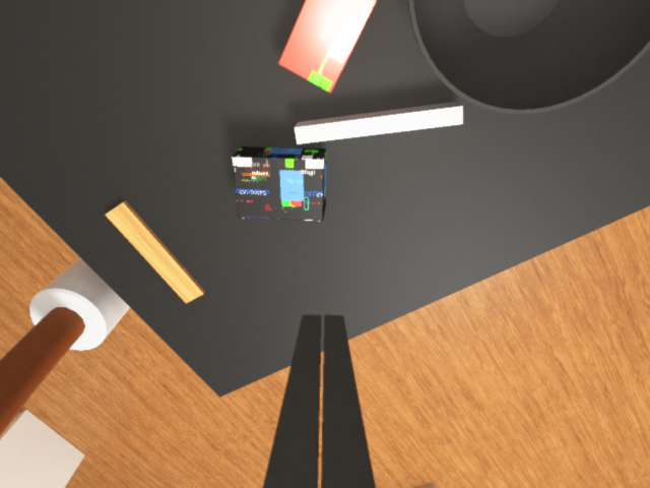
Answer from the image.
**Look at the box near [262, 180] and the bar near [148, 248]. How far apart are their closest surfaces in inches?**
4.2

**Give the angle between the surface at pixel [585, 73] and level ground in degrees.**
70

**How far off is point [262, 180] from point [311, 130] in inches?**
2.4

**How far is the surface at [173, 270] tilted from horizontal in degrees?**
0

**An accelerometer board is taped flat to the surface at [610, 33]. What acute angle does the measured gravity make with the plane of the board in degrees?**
32

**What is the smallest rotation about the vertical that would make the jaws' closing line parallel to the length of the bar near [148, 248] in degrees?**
56

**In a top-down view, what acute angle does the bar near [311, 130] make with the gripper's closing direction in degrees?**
9

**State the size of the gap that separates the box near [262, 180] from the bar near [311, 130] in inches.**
0.4

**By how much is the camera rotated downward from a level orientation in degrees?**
62

